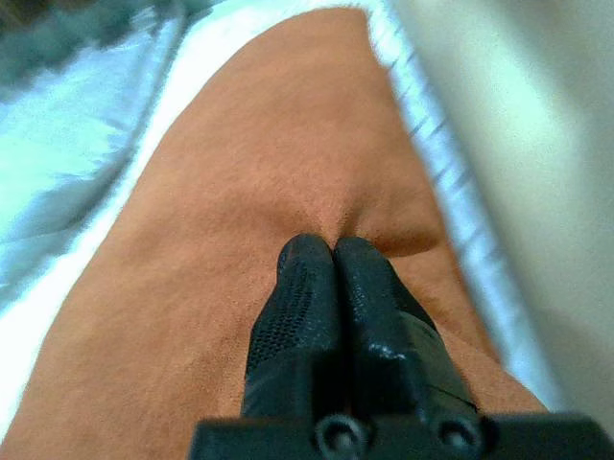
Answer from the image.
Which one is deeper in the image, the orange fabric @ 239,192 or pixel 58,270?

Pixel 58,270 is deeper.

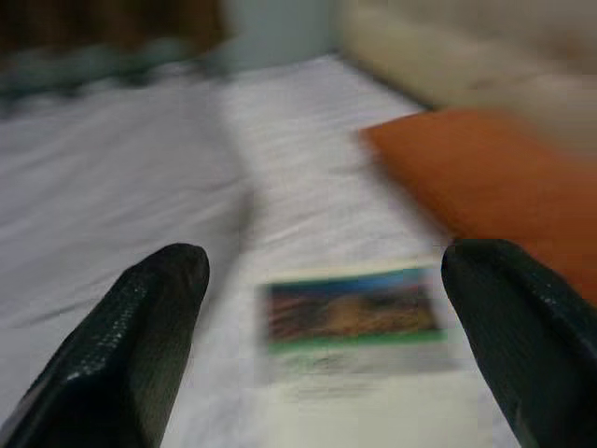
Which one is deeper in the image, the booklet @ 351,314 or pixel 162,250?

The booklet @ 351,314 is deeper.

